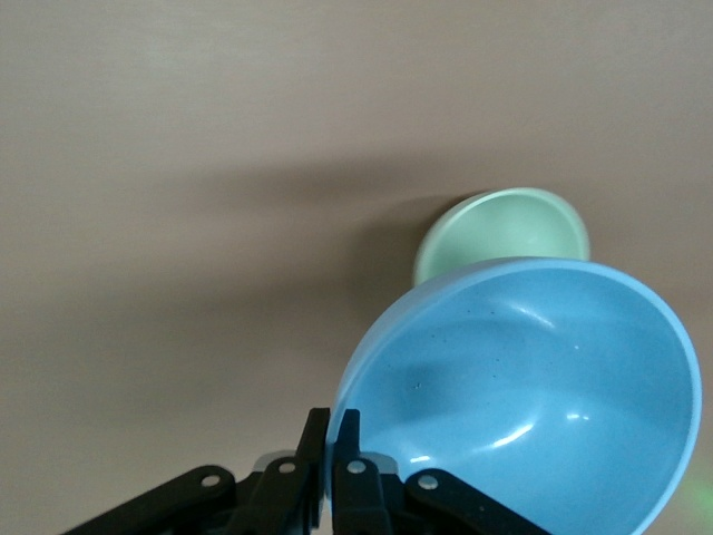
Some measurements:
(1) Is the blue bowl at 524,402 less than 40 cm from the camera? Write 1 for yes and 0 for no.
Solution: 1
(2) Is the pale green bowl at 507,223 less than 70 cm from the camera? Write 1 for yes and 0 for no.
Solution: 1
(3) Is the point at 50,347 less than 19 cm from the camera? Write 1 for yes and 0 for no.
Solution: 0
